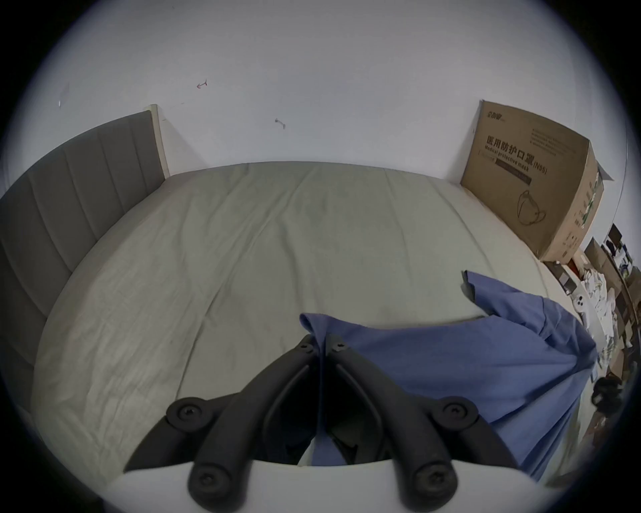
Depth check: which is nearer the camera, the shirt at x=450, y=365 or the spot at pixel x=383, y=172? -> the shirt at x=450, y=365
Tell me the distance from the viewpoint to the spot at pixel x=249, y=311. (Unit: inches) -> 8.6 inches
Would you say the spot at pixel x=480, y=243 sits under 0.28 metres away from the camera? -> nope
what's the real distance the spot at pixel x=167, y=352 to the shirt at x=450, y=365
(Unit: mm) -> 343 millimetres
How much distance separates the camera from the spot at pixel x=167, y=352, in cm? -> 16.0 centimetres
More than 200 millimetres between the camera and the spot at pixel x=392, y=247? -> yep
